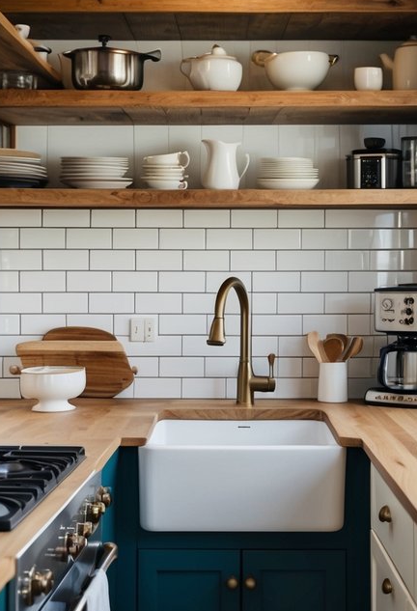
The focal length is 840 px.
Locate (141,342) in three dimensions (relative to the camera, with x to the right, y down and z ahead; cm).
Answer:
(-25, 13, 315)

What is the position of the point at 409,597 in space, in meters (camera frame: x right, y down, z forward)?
(0.44, 0.64, 1.91)

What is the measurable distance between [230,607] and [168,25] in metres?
1.90

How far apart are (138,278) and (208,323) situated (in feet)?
1.02

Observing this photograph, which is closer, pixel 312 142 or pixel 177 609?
pixel 177 609

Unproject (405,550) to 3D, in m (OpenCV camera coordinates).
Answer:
(0.44, 0.55, 1.93)

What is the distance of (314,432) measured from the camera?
9.58 ft

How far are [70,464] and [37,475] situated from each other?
169 millimetres

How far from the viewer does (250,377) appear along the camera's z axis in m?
3.00

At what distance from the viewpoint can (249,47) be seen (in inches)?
122

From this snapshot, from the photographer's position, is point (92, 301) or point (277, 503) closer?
point (277, 503)

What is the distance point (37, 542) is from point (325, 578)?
1.15 metres

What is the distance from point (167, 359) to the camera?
315 centimetres

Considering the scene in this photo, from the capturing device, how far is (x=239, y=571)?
100 inches

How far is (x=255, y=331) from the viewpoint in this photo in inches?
123

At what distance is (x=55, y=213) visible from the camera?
3.14 m

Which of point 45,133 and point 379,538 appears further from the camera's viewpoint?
point 45,133

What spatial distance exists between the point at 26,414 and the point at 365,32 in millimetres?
1779

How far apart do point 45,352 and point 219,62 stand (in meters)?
1.21

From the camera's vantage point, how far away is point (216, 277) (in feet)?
10.3

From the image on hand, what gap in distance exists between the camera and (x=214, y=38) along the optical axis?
10.0 ft
